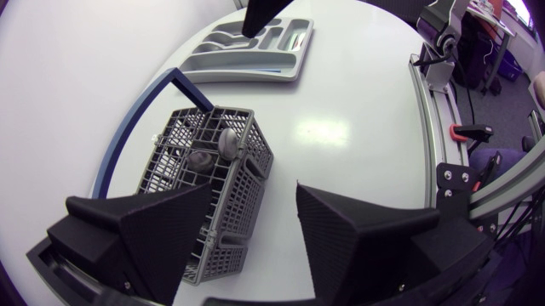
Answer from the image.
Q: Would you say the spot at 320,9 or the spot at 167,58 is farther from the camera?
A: the spot at 167,58
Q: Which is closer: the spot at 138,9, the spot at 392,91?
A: the spot at 392,91
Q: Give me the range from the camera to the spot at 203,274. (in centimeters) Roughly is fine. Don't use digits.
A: fifteen centimetres
